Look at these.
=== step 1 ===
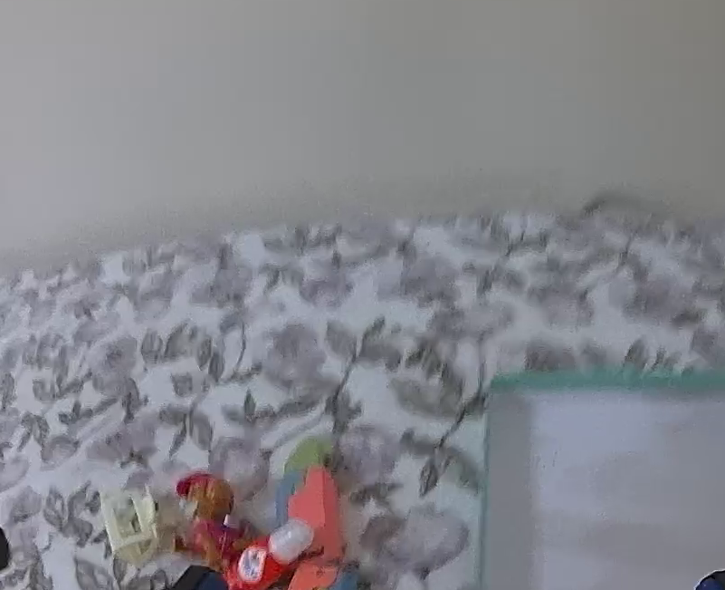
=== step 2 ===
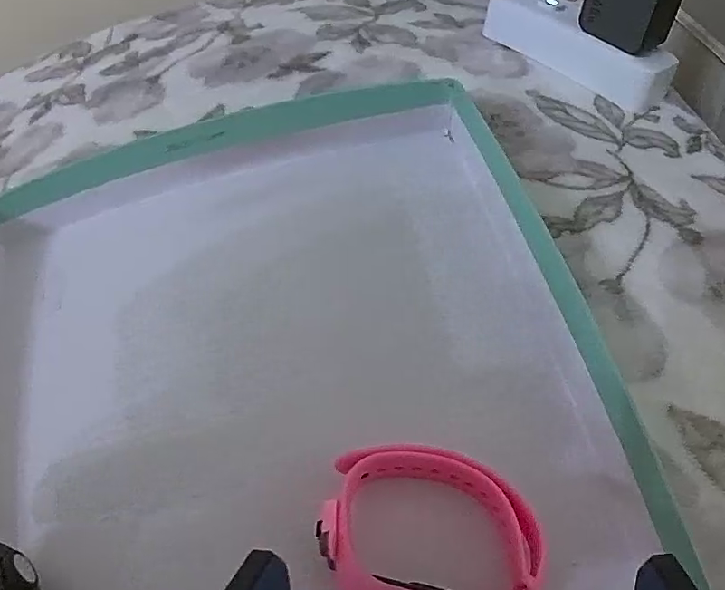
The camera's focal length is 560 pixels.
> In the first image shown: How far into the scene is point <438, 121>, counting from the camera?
I'd estimate 0.547 m.
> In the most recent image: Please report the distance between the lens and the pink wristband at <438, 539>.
That's 0.145 m.
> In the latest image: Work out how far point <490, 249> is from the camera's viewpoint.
0.209 m.
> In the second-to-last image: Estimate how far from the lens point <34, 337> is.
I'd say 0.594 m.
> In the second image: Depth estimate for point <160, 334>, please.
Somewhere near 0.196 m.
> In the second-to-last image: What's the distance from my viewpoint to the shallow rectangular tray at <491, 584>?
The shallow rectangular tray at <491, 584> sits about 0.287 m away.
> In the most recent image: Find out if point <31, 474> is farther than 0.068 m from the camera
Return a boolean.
True
